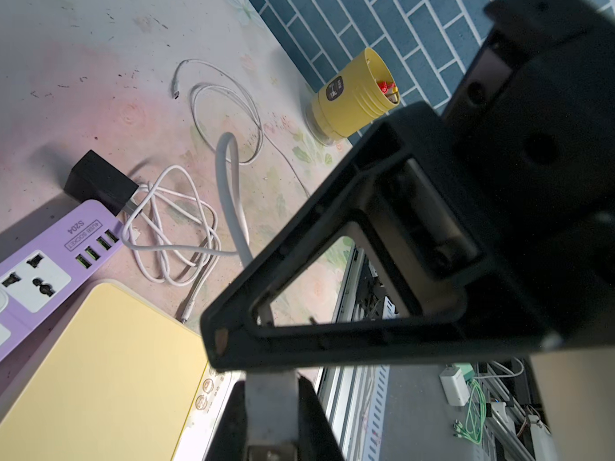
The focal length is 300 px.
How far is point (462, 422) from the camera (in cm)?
64.2
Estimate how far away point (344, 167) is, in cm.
9.0
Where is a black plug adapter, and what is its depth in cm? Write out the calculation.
Pixel: (96, 180)
Edges: (89, 198), (113, 166)
Span in the image = √((113 - 89)² + (198 - 166)²) = 40 px
Physical span ≈ 3.4 cm
Distance = focal length × physical span / span in the image = 300 × 3.4 / 40 = 25.5 cm
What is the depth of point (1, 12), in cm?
29.4
